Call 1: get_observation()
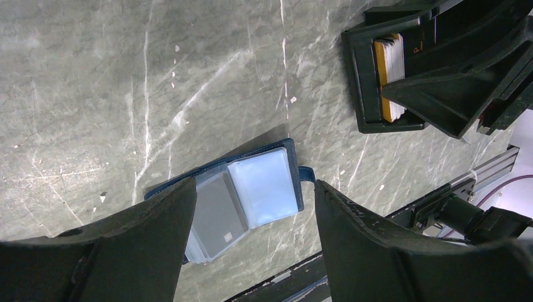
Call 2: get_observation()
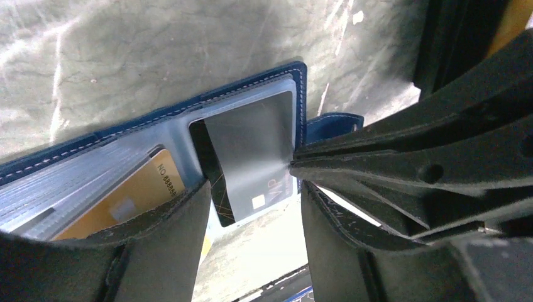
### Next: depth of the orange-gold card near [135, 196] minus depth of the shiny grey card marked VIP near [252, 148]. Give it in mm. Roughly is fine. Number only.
-40

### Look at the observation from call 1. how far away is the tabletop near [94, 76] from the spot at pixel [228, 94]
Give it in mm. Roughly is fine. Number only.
108

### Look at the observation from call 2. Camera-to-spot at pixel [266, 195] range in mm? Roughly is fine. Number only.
185

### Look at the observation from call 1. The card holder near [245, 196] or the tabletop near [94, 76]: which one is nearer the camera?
tabletop

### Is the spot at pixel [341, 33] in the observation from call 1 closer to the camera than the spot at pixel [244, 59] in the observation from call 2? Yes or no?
no

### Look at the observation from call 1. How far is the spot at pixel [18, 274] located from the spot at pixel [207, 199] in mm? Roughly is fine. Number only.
223

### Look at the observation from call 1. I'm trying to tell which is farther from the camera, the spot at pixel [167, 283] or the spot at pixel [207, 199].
spot at pixel [207, 199]

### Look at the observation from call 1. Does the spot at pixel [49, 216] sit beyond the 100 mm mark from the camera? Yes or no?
yes

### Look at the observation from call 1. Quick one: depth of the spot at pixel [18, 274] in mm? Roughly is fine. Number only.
46

